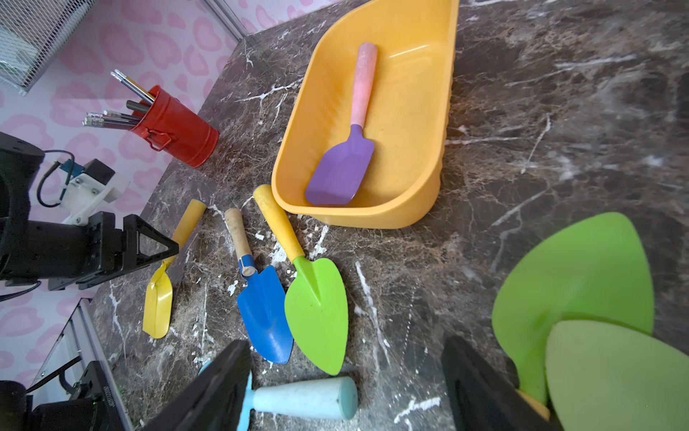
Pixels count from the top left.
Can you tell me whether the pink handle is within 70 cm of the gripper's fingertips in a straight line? Yep.
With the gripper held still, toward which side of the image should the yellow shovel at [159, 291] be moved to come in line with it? Right.
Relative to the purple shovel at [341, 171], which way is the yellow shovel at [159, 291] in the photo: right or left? Left.
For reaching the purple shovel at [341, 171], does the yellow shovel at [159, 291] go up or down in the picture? Up.
